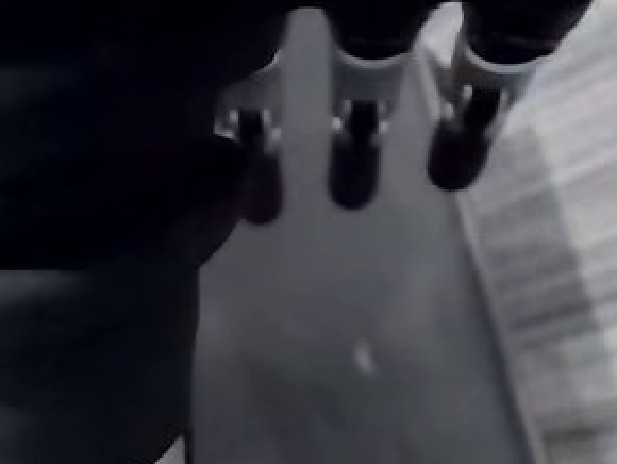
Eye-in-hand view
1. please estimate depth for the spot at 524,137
Roughly 25.4 in.
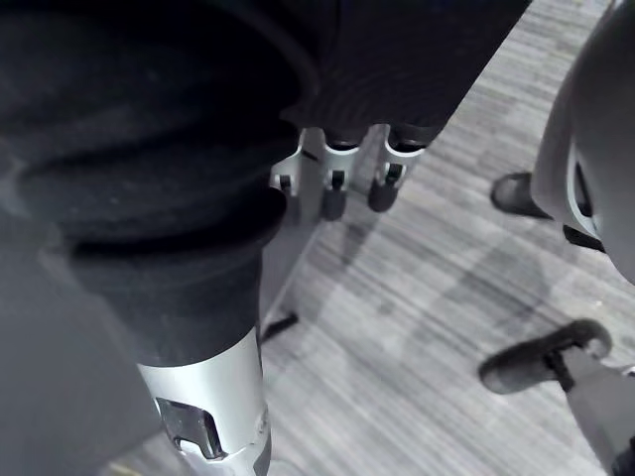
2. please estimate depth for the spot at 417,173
Roughly 22.1 in.
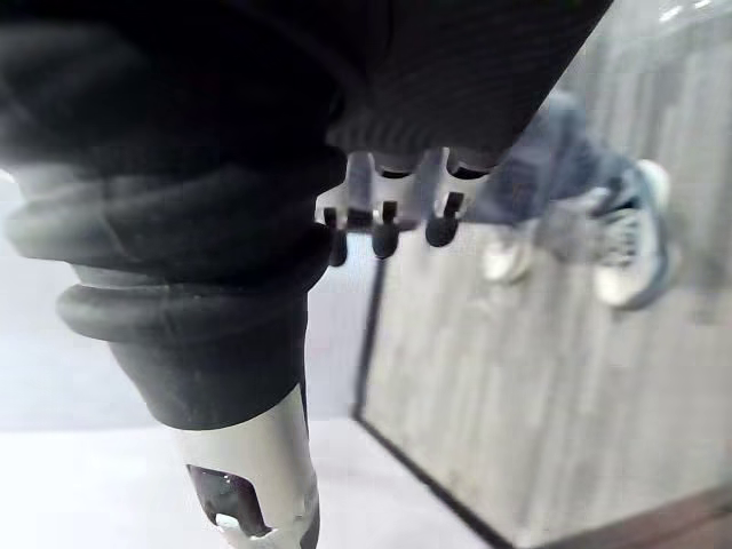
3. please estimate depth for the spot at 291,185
Roughly 2.0 in.
